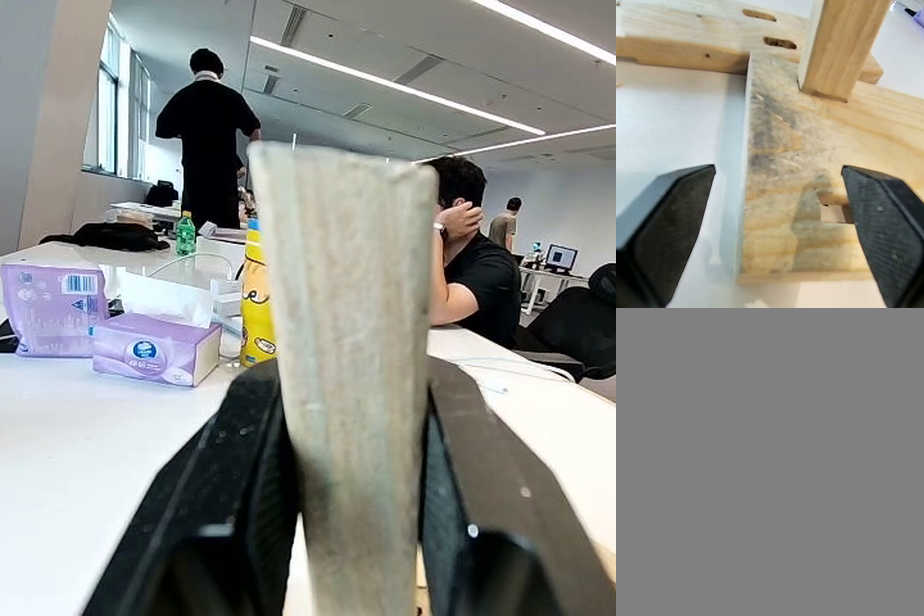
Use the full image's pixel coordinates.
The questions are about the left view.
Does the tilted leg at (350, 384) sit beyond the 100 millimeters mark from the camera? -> No
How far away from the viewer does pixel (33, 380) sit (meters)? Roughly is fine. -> Roughly 0.43 meters
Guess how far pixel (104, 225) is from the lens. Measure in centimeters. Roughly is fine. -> Roughly 133 centimeters
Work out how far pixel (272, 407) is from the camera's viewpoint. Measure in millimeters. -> Roughly 66 millimeters
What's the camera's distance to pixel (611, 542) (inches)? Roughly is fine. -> Roughly 11 inches
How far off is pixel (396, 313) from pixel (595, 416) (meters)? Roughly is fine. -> Roughly 0.63 meters
